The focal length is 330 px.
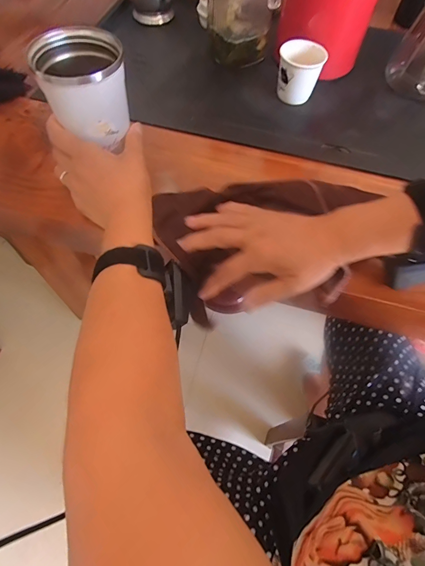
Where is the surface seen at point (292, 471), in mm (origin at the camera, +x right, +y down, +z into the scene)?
(110, 259, 450)

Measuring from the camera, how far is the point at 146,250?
28.7 centimetres

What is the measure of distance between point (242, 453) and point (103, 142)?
1.582 feet

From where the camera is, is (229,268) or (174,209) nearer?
(229,268)

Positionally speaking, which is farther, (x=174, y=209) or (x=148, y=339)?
(x=174, y=209)

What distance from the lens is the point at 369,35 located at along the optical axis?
0.53 m

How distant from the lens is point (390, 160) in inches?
17.33

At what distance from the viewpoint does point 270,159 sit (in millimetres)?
422

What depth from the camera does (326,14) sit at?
45.3 centimetres

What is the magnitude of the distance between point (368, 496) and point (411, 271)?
8.04 inches

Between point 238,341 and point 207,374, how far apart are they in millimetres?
134

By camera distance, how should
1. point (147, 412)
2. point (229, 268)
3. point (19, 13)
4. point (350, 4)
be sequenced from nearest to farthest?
point (147, 412)
point (229, 268)
point (350, 4)
point (19, 13)

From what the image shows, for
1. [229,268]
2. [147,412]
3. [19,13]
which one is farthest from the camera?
[19,13]

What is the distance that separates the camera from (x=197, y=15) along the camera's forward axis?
566 mm

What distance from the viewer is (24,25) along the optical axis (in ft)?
2.92

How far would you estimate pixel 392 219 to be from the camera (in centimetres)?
28.6

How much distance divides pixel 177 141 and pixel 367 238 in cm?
26.6

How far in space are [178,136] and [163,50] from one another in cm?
23.9

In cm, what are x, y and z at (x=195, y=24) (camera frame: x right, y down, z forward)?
(-3.0, -44.6, 56.6)

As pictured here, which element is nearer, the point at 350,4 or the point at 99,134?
the point at 99,134

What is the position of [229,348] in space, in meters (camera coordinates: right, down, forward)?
(0.051, 0.192, 0.966)

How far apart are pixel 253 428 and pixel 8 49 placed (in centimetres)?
125.3

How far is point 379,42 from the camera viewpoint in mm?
515
